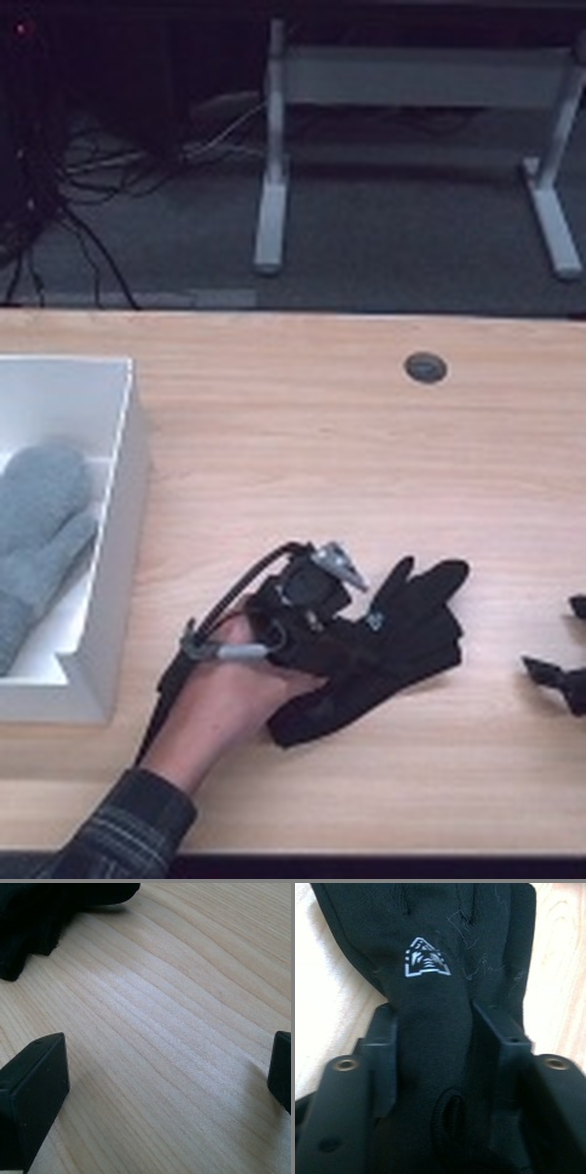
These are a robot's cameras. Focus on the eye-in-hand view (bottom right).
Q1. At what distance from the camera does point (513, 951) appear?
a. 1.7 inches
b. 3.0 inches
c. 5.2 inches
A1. c.

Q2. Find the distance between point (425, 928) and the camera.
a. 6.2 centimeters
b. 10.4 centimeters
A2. b.

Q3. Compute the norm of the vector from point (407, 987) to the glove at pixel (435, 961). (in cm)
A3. 1.5 centimeters

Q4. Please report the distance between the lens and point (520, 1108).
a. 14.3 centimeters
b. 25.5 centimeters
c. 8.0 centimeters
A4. c.

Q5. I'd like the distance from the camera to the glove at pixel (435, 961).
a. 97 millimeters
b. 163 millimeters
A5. a.

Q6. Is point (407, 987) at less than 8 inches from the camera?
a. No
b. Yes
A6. b.

